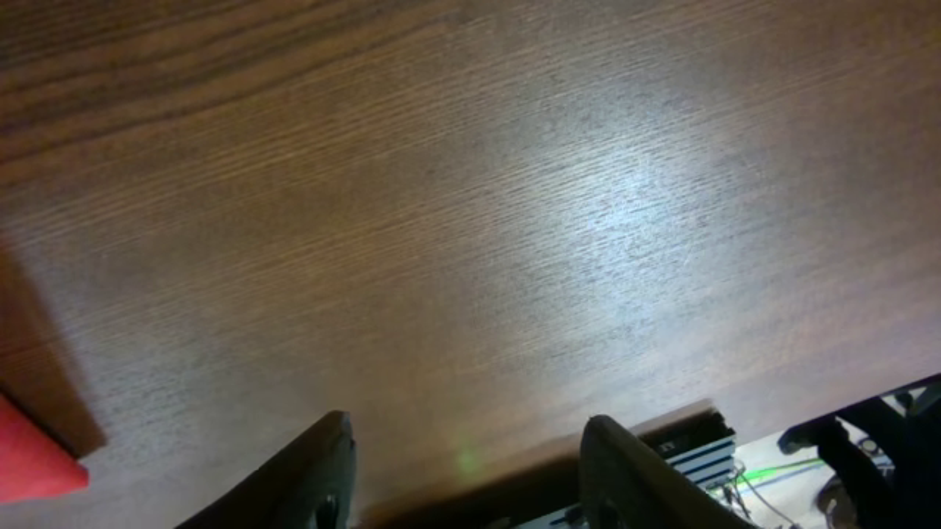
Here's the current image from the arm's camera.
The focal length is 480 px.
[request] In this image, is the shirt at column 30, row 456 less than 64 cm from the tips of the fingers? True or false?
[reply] True.
